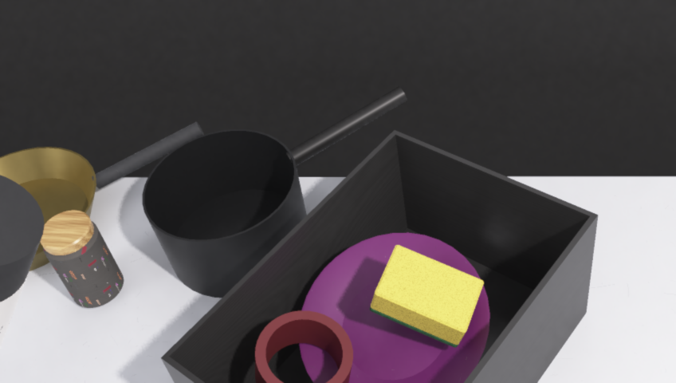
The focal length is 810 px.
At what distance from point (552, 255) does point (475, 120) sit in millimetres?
477

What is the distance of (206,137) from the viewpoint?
1094mm

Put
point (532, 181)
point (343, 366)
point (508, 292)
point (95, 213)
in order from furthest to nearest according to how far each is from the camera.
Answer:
point (95, 213), point (532, 181), point (508, 292), point (343, 366)

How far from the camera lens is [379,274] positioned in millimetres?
889

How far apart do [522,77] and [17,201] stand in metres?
0.930

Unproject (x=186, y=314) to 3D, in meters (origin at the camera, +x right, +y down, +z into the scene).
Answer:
(-0.193, 0.157, 1.029)

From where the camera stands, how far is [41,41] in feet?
4.445

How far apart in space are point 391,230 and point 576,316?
0.254 metres

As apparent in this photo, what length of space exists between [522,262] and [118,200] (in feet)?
1.970

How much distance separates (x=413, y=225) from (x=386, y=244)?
173mm

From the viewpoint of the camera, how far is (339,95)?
4.419 feet

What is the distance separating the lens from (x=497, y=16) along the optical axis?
3.916 ft

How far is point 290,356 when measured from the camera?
0.959m

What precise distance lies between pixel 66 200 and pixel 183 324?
0.323 metres

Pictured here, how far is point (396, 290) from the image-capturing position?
0.781 m

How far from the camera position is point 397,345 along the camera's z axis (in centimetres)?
84.3

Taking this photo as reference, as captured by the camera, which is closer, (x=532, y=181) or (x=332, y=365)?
(x=332, y=365)

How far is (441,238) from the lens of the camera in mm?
1035

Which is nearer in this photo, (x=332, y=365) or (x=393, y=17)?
(x=332, y=365)

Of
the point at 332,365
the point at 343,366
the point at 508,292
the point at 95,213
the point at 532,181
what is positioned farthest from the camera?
the point at 95,213

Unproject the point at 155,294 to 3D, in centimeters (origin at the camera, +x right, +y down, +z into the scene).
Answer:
(-23.9, 13.6, 106.0)

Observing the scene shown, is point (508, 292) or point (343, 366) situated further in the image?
point (508, 292)

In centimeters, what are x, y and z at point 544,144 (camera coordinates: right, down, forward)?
(34.7, -8.0, 135.9)
